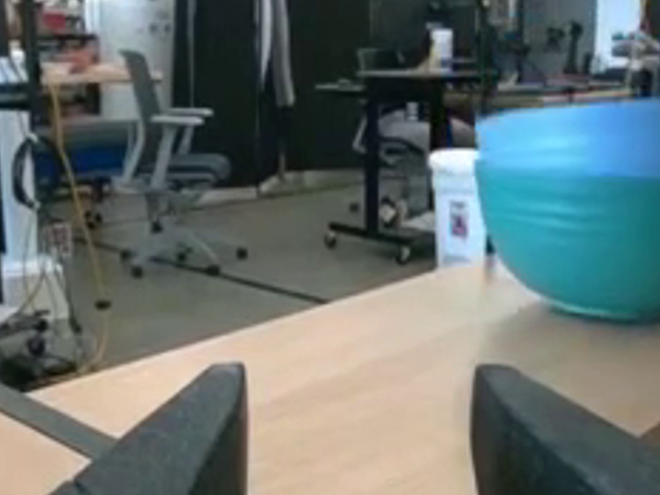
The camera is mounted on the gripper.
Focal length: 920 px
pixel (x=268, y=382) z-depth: 0.38 metres
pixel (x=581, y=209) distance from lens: 0.42 metres
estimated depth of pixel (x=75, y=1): 4.96 metres
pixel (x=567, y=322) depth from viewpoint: 0.47 metres
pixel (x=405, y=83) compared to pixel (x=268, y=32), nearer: pixel (x=405, y=83)
